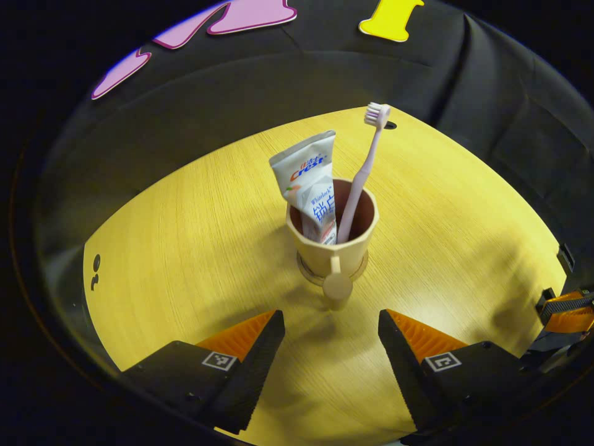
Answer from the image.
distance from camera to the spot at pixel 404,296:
19.9 cm
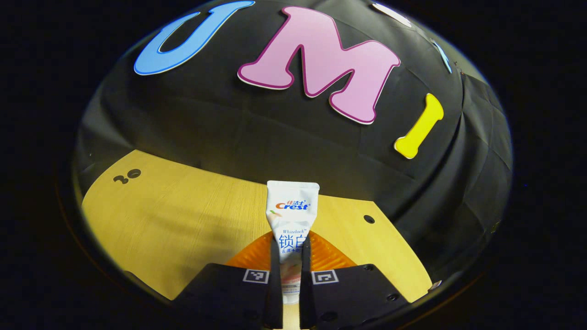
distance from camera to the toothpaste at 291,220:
12.2 cm
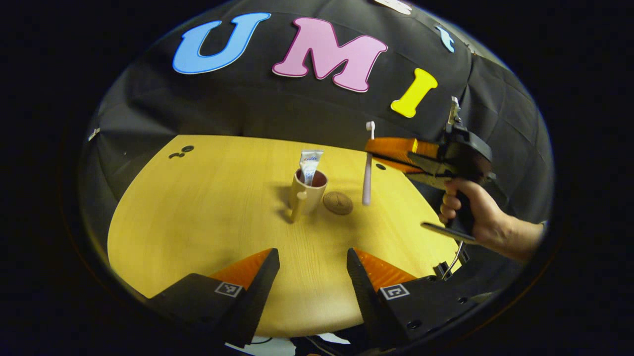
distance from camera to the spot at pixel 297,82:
43.9 cm
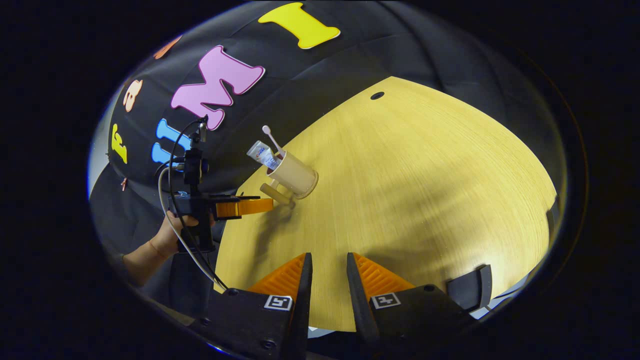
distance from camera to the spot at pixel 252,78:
42.3 cm
